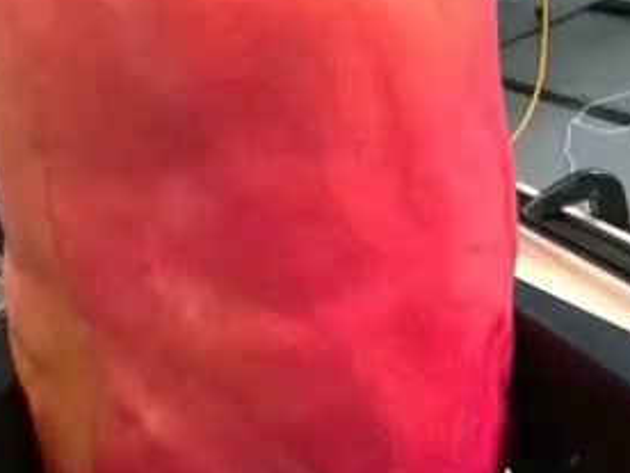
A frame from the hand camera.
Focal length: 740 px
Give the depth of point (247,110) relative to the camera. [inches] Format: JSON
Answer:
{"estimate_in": 2.4}
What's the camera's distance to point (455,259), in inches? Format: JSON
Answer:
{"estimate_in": 2.9}
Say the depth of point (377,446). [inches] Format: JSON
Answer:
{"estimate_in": 2.8}
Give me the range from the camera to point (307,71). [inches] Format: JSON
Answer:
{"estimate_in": 2.4}
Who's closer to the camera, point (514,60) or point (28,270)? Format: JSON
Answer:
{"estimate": "point (28,270)"}
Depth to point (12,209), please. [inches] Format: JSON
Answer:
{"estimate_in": 2.7}
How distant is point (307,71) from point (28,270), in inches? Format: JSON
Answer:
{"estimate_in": 1.3}
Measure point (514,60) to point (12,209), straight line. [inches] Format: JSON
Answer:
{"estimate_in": 137.5}
